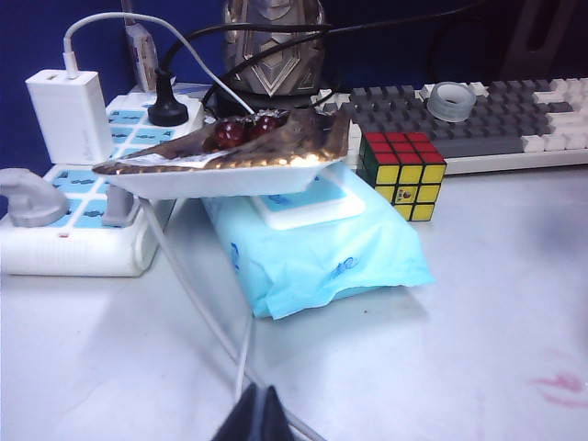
Give me the fingertip distance to the power strip @ (x=76, y=245). Report lengths in cm. Roughly is fine. Number only. 22
what's the forward distance to the light-blue tissue pack @ (x=292, y=270) from the fingertips along the approach axis
Report lengths in cm. Roughly is fine. Number only. 14
